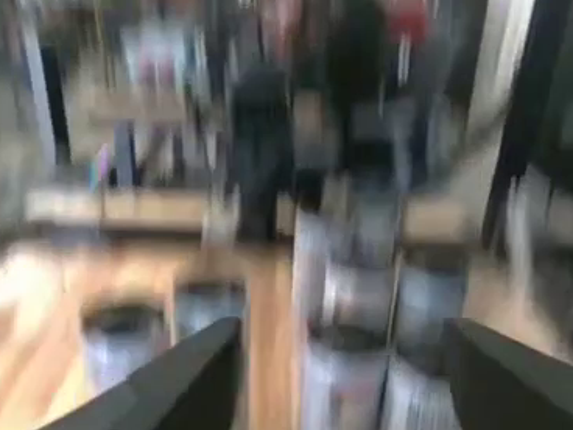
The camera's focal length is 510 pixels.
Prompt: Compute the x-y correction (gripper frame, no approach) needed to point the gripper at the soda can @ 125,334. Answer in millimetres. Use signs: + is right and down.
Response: (-124, 101)

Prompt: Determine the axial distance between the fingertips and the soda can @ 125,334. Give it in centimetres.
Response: 18.5

